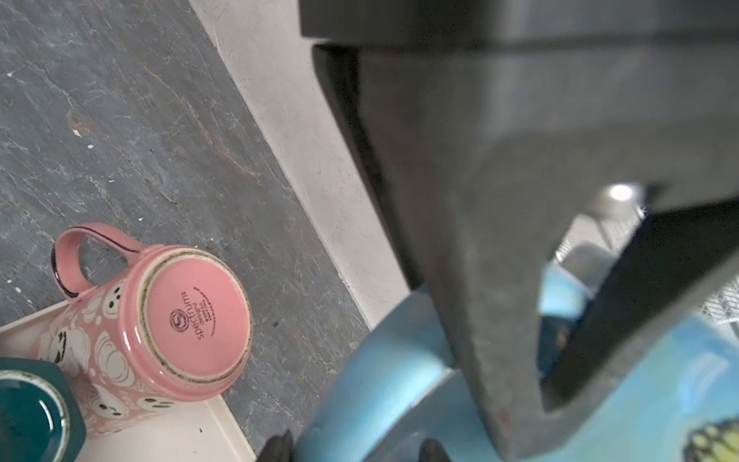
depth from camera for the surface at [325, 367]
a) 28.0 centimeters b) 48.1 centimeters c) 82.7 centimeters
b)
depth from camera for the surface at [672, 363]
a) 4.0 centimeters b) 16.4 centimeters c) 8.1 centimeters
c)
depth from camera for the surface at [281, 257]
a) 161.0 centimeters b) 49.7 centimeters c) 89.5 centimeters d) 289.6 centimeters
b)
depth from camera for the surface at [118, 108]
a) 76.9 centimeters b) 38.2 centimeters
b)
